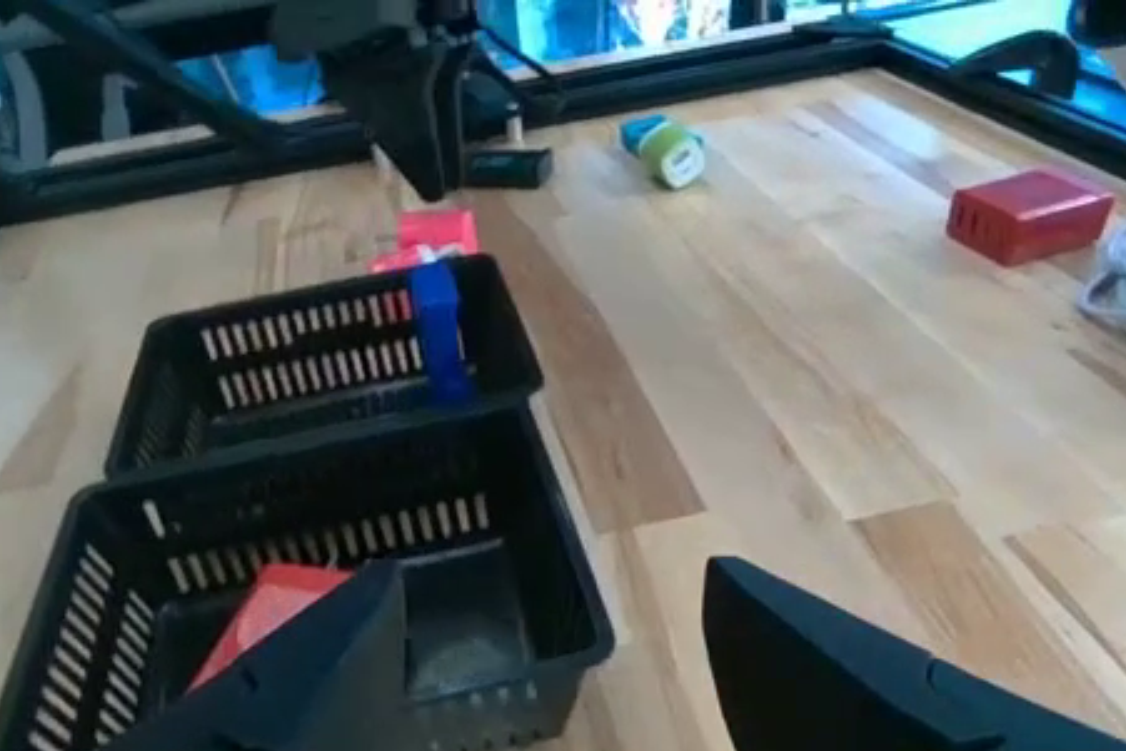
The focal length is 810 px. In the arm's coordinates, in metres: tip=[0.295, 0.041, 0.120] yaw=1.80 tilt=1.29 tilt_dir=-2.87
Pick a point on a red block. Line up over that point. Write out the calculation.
Red block: pixel (1029, 215)
Where the gripper would land: below the picture
Error right in the picture ≈ 0.234 m
Error up in the picture ≈ 0.300 m
Picture right, in the arm's axes = (cos(yaw), sin(yaw)) = (cos(1.80), sin(1.80)) = (-0.227, 0.974)
Picture up, in the arm's axes = (-sin(yaw), cos(yaw)) = (-0.974, -0.227)
Move = error right × picture right + error up × picture up = 0.234 × (-0.227, 0.974) + 0.300 × (-0.974, -0.227) = (-0.345, 0.160) m
Target = tip + move = (0.295, 0.041) + (-0.345, 0.160) = (-0.050, 0.201) m
Length of the move = √((-0.345)² + 0.160²) = 0.380 m
Lined up to begin with (within 0.02 m)? 0.380 ≥ 0.02, so no
